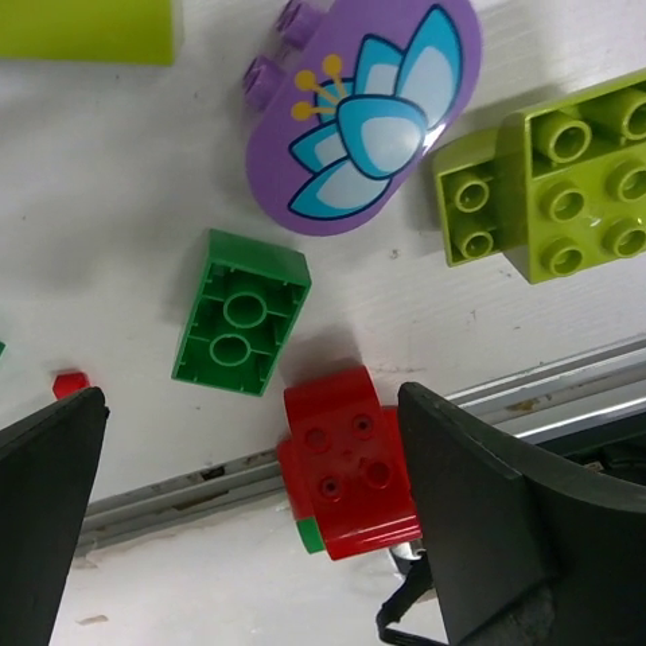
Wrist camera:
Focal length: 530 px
Prompt: When the red brick at column 347, row 464 is pulled away from the lime brick at column 556, row 176, which side of the red brick at column 347, row 464 goes first, left or right?
Response: left

Prompt: Scanning the image from left to right, is the upturned green brick at column 241, row 314 passed before the red brick at column 347, row 464?
Response: yes

Prompt: Counting sideways only, which of the upturned green brick at column 241, row 314 or the lime brick at column 556, row 176 sits farther from the left side of the frame?
Response: the lime brick

Prompt: If rows were numbered upward starting from the bottom edge, which of the upturned green brick at column 241, row 314 or the lime brick at column 556, row 176 would be in a lower-numbered row?
Response: the upturned green brick

